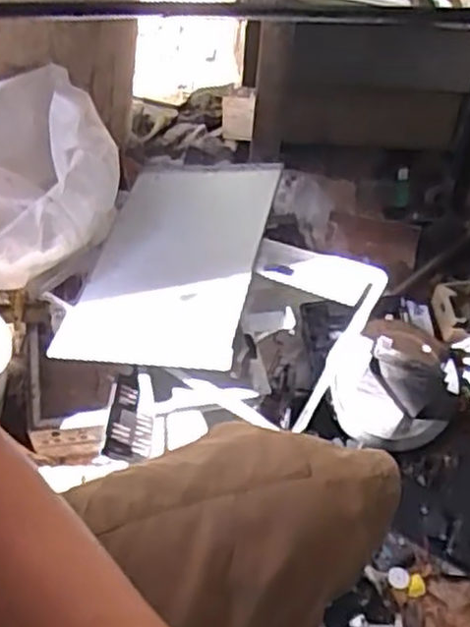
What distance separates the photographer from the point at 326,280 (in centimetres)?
89.9

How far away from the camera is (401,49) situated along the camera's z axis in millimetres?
1252

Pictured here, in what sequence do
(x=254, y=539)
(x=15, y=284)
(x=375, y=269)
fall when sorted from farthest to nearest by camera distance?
(x=15, y=284), (x=375, y=269), (x=254, y=539)

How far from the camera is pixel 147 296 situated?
36.41 inches

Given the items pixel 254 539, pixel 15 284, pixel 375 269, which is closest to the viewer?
pixel 254 539

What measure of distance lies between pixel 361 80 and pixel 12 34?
0.639 metres

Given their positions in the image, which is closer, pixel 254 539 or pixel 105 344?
pixel 254 539

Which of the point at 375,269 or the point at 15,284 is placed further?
the point at 15,284

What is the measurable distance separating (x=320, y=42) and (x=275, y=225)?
0.339 meters

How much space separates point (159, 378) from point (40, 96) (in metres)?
0.475

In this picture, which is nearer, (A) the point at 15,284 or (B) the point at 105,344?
(B) the point at 105,344

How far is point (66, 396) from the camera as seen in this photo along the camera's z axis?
3.559 ft

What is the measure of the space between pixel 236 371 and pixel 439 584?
361 mm

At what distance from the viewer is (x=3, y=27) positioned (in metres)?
1.003

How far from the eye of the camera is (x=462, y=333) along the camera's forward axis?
42.43 inches

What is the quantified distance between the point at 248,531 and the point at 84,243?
61.2cm

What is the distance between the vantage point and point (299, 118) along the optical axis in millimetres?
1501

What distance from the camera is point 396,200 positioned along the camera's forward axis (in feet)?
4.584

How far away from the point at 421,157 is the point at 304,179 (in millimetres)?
254

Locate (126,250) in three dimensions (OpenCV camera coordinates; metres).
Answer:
(-0.161, -0.095, 1.108)

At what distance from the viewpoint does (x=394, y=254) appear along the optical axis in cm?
128.9

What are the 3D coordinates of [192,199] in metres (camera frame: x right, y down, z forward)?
(-0.063, -0.166, 1.097)

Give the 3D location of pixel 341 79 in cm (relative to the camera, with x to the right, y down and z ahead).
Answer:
(19.1, -42.6, 137.0)
